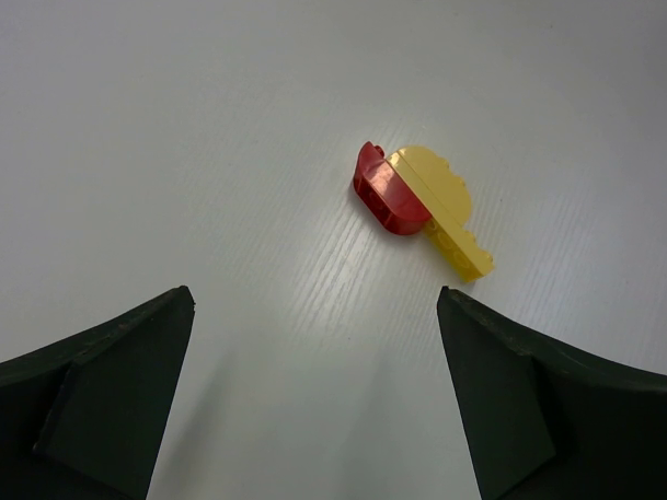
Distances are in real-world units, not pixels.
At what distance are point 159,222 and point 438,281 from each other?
0.189m

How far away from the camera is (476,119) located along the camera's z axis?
0.314 meters

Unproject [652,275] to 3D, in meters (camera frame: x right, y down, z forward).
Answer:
(0.217, 0.017, 0.290)

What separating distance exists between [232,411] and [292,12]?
0.960ft

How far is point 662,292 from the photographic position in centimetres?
28.7

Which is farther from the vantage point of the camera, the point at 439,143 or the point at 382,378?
the point at 439,143

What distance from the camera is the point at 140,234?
0.927 ft

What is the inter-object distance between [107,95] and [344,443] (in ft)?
0.943

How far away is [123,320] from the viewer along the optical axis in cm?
11.2

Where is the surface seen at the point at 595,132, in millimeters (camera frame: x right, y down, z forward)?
(194, -87, 315)

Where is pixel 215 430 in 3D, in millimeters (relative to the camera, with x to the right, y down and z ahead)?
(-71, 108, 256)

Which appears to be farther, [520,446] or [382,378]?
[382,378]

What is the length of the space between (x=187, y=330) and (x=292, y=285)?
0.132m

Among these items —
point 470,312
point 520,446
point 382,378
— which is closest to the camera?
point 520,446

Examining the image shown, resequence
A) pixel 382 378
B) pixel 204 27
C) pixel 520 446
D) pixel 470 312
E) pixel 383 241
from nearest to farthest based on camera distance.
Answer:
pixel 520 446, pixel 470 312, pixel 382 378, pixel 383 241, pixel 204 27

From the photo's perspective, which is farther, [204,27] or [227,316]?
[204,27]

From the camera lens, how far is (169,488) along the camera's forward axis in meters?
0.247

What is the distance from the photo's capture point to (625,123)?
0.318 metres

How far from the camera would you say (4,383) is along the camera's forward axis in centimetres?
7.1

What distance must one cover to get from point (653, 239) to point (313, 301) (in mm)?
240

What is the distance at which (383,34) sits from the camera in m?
0.328

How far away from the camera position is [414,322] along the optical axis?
10.87 inches

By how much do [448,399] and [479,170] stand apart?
15.8 cm
